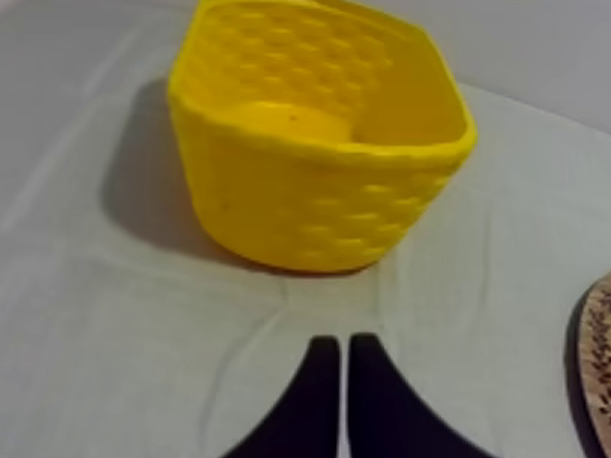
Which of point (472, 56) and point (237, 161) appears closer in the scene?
point (237, 161)

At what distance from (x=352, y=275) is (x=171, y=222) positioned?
0.131m

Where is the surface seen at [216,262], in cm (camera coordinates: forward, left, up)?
(38.2, 5.9, -2.2)

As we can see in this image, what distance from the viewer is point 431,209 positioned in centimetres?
48.1

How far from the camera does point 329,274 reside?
39.6 cm

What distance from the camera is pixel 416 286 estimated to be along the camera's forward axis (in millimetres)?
406

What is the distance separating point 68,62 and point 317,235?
1.173ft

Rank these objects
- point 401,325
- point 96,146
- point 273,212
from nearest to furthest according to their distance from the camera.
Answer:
point 273,212
point 401,325
point 96,146

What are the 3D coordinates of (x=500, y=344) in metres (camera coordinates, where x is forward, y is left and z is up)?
(0.378, -0.134, -0.079)

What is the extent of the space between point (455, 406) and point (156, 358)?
17.9 centimetres

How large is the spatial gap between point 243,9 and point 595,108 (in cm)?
47.9

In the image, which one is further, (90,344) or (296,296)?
(296,296)

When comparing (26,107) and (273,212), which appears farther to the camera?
(26,107)

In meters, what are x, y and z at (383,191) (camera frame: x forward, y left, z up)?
(0.331, -0.045, 0.022)

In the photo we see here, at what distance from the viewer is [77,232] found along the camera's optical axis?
0.376 metres

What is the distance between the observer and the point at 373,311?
0.380m

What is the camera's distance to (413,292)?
401 millimetres

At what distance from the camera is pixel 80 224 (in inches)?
15.02

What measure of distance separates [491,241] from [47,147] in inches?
14.67

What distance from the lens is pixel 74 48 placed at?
0.563 meters

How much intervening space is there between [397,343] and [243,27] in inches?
11.19

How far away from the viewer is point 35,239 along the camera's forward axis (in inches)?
14.24

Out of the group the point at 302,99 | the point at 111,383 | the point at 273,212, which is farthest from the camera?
the point at 302,99
